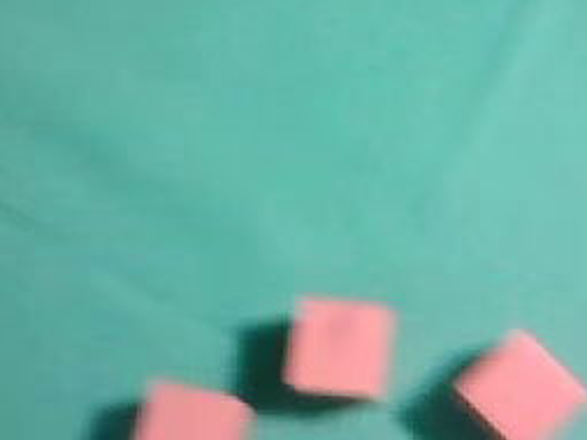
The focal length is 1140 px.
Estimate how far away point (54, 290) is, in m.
0.411
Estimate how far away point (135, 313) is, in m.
0.407
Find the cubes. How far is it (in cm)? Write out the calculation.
Location: (344, 348)
Endpoints: (288, 344), (390, 354)
Apparent size = sqrt((390 - 288)**2 + (354 - 344)**2) = 102 px
True size ~ 3.3 cm
Distance = focal length * true size / apparent size = 1140 * 3.3 / 102 = 36.9 cm
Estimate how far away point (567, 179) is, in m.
0.418
